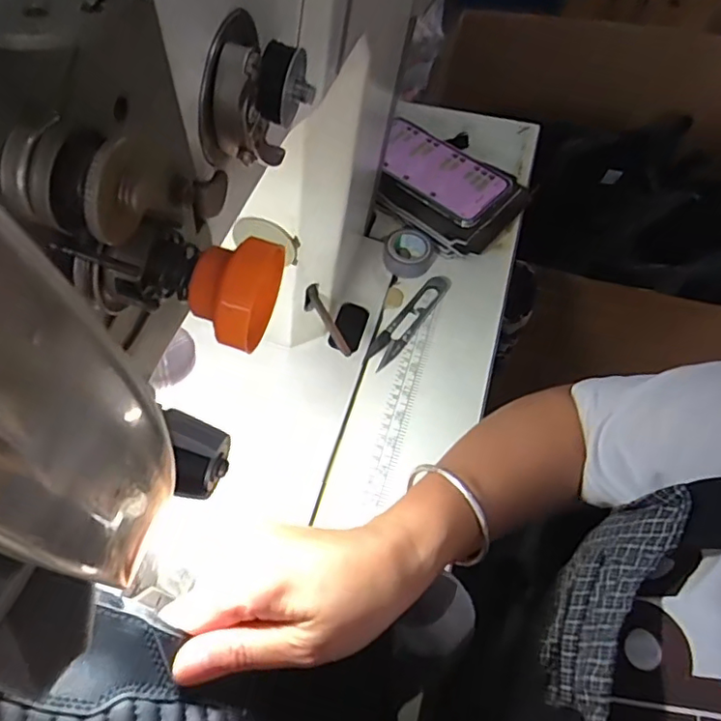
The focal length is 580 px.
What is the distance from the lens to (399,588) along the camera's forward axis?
277mm

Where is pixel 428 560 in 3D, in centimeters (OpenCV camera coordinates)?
(3.4, 10.1, 29.4)

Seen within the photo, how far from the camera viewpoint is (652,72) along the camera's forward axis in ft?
3.541

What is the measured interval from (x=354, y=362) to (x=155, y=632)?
12.11 inches

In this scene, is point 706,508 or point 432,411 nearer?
point 706,508

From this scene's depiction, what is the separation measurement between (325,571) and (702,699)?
17.3 cm

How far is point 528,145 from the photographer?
676 mm

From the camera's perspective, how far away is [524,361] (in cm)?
78.0

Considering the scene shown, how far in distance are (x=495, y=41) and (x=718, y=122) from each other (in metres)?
0.462

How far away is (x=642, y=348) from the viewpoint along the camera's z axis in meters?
0.740

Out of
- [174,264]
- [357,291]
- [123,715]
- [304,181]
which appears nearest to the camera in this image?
[174,264]

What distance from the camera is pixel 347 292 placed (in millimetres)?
561

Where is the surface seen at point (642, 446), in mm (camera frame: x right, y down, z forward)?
(167, 51, 345)

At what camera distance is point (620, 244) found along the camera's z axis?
0.981 meters

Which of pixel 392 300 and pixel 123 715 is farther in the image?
pixel 392 300

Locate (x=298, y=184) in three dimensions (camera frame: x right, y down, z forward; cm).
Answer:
(-3.8, -10.8, 35.6)

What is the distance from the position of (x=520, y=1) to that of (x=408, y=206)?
241.2 centimetres

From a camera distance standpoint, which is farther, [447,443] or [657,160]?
[657,160]

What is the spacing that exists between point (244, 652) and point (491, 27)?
1119 mm

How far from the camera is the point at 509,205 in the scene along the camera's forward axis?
1.948 ft

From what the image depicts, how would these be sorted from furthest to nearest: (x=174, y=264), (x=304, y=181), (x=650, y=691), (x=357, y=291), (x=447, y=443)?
(x=357, y=291) → (x=447, y=443) → (x=304, y=181) → (x=650, y=691) → (x=174, y=264)

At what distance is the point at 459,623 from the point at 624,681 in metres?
0.090

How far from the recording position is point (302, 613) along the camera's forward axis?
25.4 centimetres
